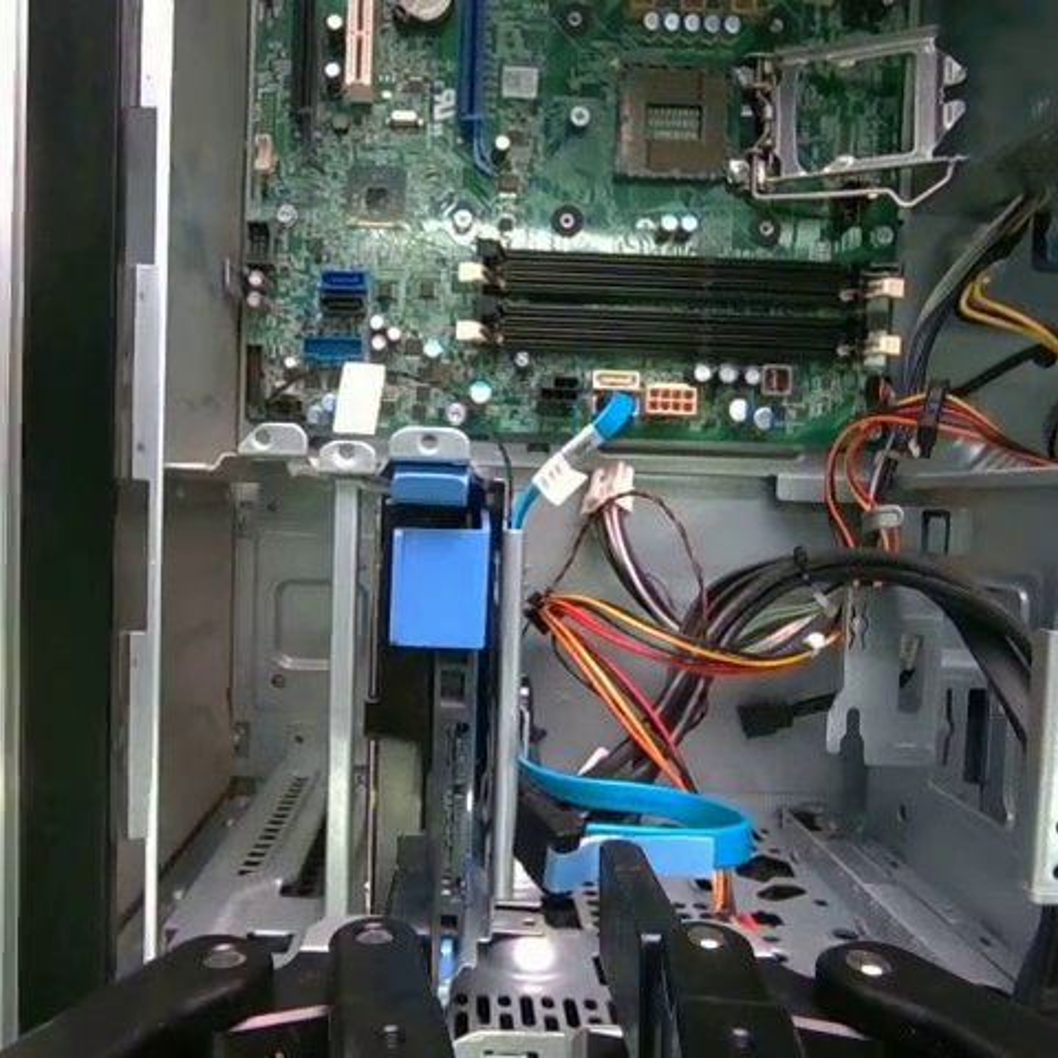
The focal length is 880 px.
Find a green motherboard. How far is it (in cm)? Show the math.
Location: (490, 214)
Edge pixels: (247, 209), (897, 223)
Size in the image = sqrt((897 - 247)^2 + (223 - 209)^2) = 650 px
Physical size: about 24.2 cm
Depth = focal length * physical size / size in the image = 880 * 24.2 / 650 = 32.8 cm
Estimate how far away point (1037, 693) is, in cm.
18.8
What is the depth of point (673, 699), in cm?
28.1
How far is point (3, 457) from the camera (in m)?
0.347
